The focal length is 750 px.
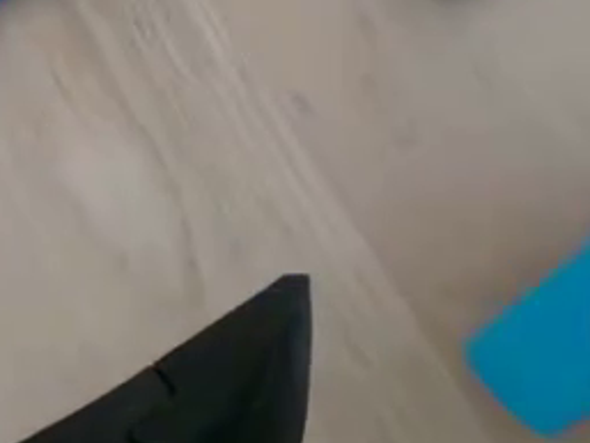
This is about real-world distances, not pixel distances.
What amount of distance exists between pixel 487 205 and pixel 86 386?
91 mm

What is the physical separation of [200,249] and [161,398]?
0.09 metres

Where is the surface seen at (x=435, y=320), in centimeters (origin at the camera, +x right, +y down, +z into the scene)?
(2.8, 1.9, 14.6)

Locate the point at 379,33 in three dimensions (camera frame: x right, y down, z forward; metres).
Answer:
(0.018, -0.039, 0.151)

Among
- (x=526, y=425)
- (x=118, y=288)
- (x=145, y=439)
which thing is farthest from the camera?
(x=118, y=288)

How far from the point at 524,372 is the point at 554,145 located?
44 mm

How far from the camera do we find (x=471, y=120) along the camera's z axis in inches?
5.73

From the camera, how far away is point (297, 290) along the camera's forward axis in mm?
101

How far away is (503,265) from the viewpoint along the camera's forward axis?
0.14 m

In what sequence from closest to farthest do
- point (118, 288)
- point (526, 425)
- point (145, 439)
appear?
point (145, 439), point (526, 425), point (118, 288)

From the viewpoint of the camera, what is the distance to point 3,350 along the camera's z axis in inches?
6.66

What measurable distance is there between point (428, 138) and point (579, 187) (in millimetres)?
31

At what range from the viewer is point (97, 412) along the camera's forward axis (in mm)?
70

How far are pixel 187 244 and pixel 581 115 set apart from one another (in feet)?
0.28

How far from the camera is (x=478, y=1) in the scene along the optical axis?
14.6 cm

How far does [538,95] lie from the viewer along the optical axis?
14.2 centimetres

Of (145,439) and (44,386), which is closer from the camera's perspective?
(145,439)

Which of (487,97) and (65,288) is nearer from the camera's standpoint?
(487,97)

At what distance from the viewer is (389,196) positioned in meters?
0.15

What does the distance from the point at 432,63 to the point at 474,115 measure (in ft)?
0.04

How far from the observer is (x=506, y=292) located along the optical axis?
0.14 meters

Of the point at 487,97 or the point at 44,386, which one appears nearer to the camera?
the point at 487,97

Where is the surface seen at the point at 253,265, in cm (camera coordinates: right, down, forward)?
(-0.8, 0.9, 15.6)
